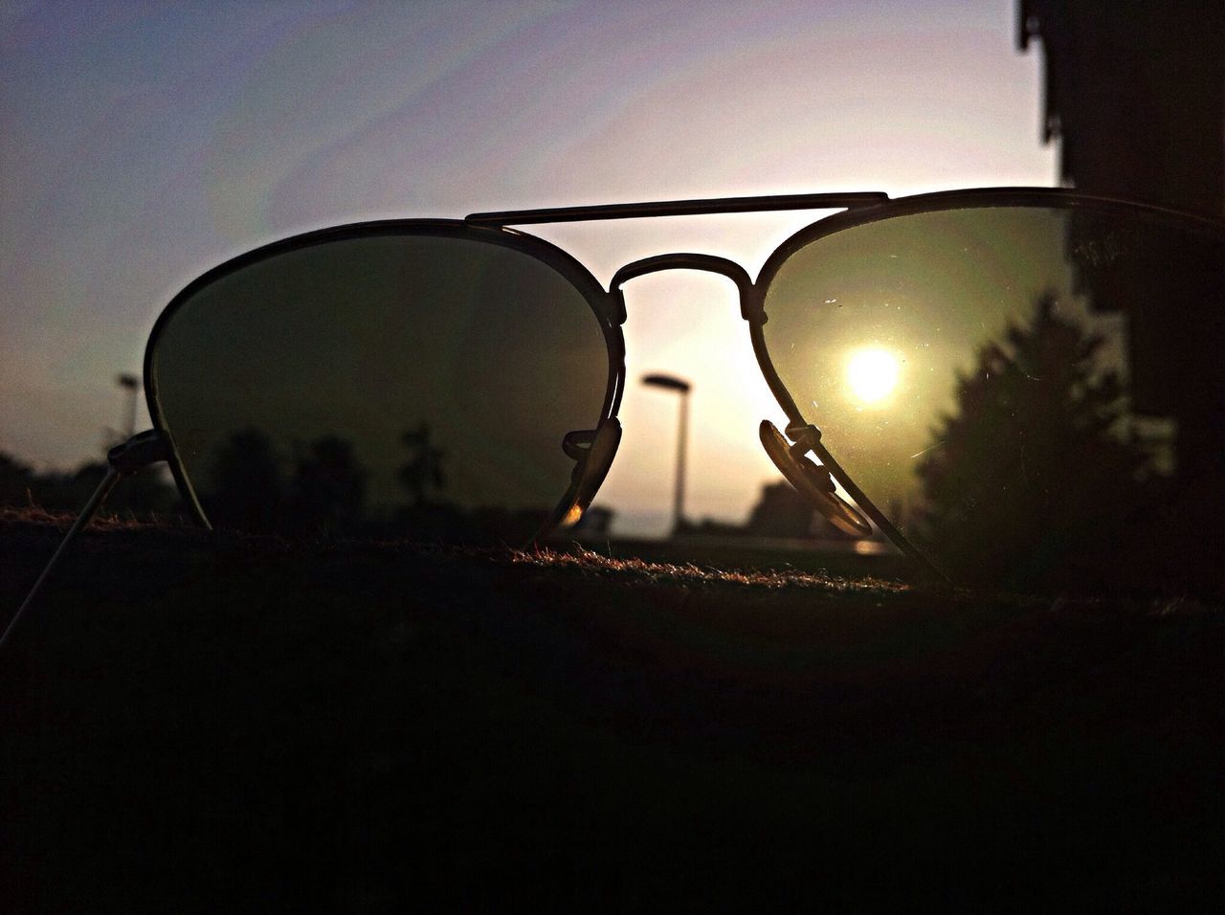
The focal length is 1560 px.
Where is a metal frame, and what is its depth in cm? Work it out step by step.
Position in the image: (609, 316)
Edges: (112, 454), (1217, 222)
Apparent size = √((1217 − 112)² + (454 − 222)²) = 1129 px
Real size ≈ 13.0 cm
Distance = focal length × real size ÷ apparent size = 1560 × 13.0 ÷ 1129 = 18.0 cm
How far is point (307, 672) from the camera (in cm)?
12.0
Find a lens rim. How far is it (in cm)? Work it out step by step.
Position in the image: (393, 231)
Edges: (147, 345), (589, 275)
Apparent size = √((589 − 147)² + (345 − 275)²) = 448 px
Real size ≈ 5.3 cm
Distance = focal length × real size ÷ apparent size = 1560 × 5.3 ÷ 448 = 18.5 cm
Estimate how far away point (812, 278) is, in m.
0.185
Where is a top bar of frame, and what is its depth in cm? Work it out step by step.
Position in the image: (674, 210)
Edges: (464, 221), (887, 195)
Apparent size = √((887 − 464)² + (221 − 195)²) = 424 px
Real size ≈ 5.0 cm
Distance = focal length × real size ÷ apparent size = 1560 × 5.0 ÷ 424 = 18.4 cm
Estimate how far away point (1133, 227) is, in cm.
17.1
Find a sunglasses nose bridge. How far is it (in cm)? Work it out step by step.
Position in the image: (687, 263)
Edges: (612, 275), (752, 281)
Apparent size = √((752 − 612)² + (281 − 275)²) = 140 px
Real size ≈ 1.7 cm
Distance = focal length × real size ÷ apparent size = 1560 × 1.7 ÷ 140 = 18.9 cm
